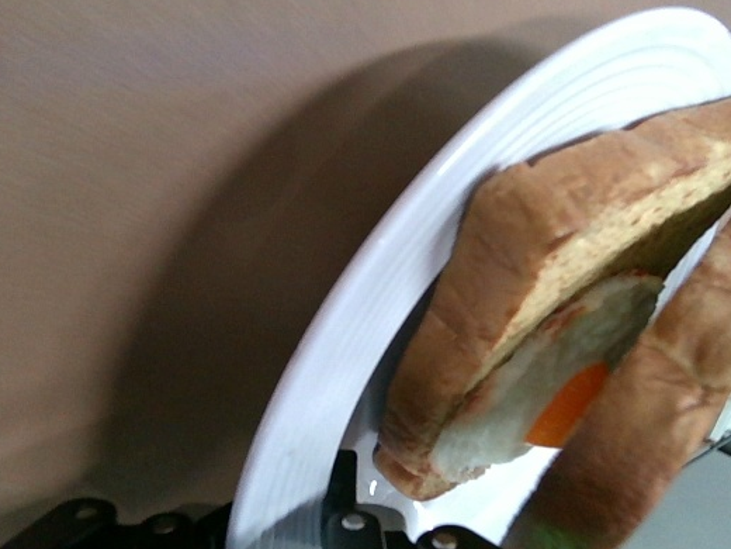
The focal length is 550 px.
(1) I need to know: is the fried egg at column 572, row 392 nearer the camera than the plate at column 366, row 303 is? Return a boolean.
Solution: false
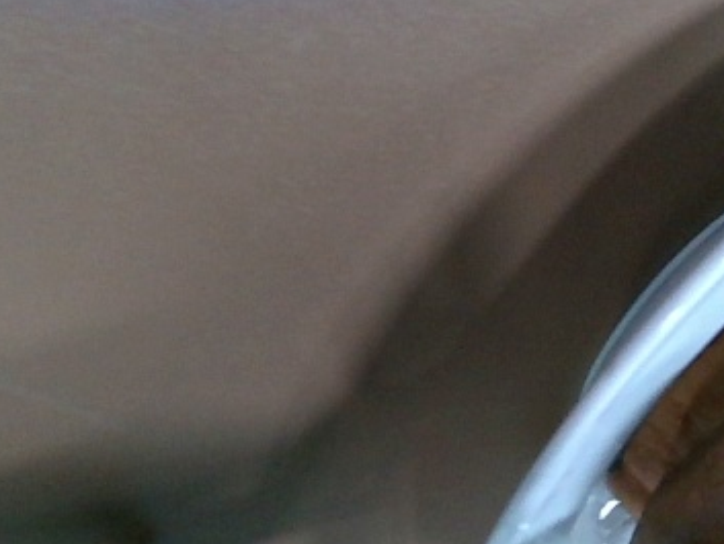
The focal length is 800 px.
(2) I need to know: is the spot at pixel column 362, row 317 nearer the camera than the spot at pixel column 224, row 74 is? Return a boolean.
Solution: false
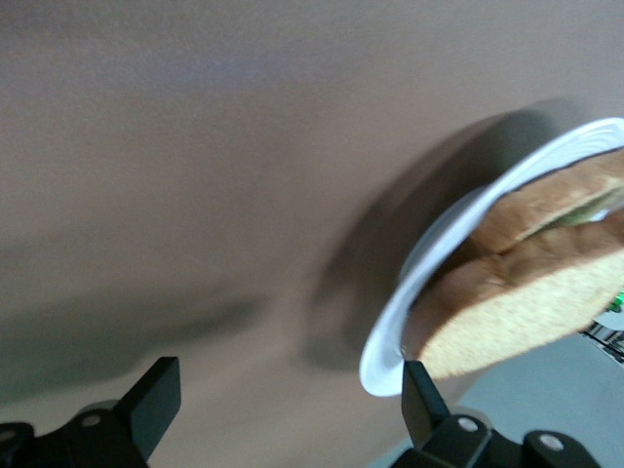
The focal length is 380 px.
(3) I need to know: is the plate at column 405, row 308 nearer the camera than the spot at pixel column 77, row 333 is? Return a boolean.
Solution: false
